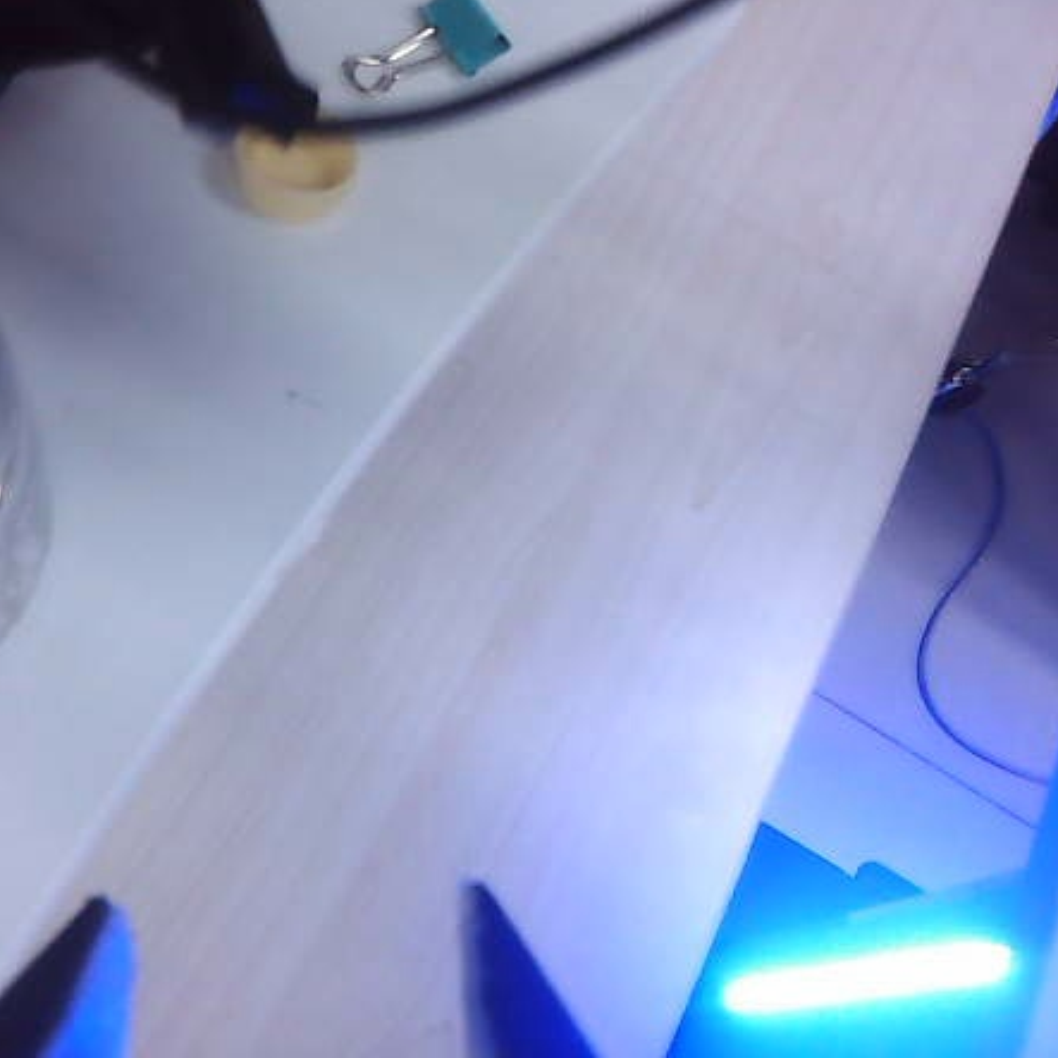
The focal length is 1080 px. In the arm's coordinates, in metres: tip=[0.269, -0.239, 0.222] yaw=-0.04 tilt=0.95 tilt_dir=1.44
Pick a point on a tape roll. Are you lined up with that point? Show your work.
Tape roll: at (290, 173)
Spot straight below the gripper: (259, 969)
Error right in the image: about -0.007 m, ignoring height (the point only appears right of the landing spot because of the viewpoint)
Error up in the image: about 0.198 m
Image right, in the arm's axes = (cos(yaw), sin(yaw)) = (cos(-0.04), sin(-0.04)) = (0.999, -0.040)
Image up, in the arm's axes = (-sin(yaw), cos(yaw)) = (0.040, 0.999)
Move = error right * image right + error up * image up = -0.007 * (0.999, -0.040) + 0.198 * (0.040, 0.999) = (0.001, 0.198) m
New position = tip + move = (0.269, -0.239) + (0.001, 0.198) = (0.270, -0.041) m
Distance to move = sqrt(0.001^2 + 0.198^2) = 0.198 m
Lined up (within 0.02 m)? 0.198 >= 0.02, so no
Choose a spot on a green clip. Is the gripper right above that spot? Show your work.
Green clip: at (450, 34)
Spot straight below the gripper: (259, 969)
Error right in the image: about 0.037 m
Error up in the image: about 0.253 m
Image right, in the arm's axes = (cos(yaw), sin(yaw)) = (cos(-0.04), sin(-0.04)) = (0.999, -0.040)
Image up, in the arm's axes = (-sin(yaw), cos(yaw)) = (0.040, 0.999)
Move = error right * image right + error up * image up = 0.037 * (0.999, -0.040) + 0.253 * (0.040, 0.999) = (0.047, 0.251) m
New position = tip + move = (0.269, -0.239) + (0.047, 0.251) = (0.316, 0.012) m
Distance to move = sqrt(0.047^2 + 0.251^2) = 0.255 m
Lined up (within 0.02 m)? 0.255 >= 0.02, so no
